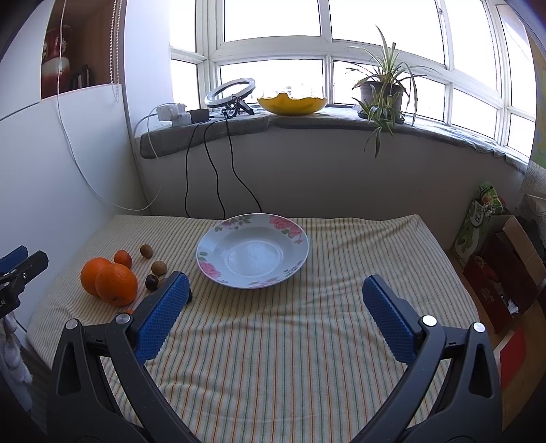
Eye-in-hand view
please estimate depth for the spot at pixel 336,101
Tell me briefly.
The spot at pixel 336,101 appears at a camera distance of 111.6 centimeters.

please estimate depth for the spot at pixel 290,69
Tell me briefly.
The spot at pixel 290,69 appears at a camera distance of 103.5 centimeters.

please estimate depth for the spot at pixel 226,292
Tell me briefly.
The spot at pixel 226,292 appears at a camera distance of 29.2 centimeters.

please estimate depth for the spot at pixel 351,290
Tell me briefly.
The spot at pixel 351,290 appears at a camera distance of 28.0 centimeters.

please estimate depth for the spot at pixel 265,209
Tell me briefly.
The spot at pixel 265,209 appears at a camera distance of 62.9 centimeters.

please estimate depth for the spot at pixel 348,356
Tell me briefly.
The spot at pixel 348,356 appears at a camera distance of 19.3 centimeters.

